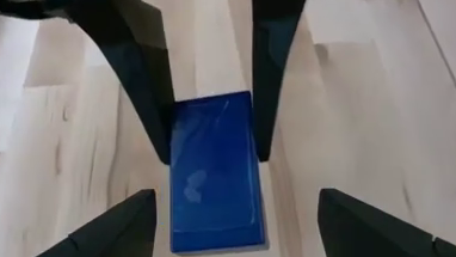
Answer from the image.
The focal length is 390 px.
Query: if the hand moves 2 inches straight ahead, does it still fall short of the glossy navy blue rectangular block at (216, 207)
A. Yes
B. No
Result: B.
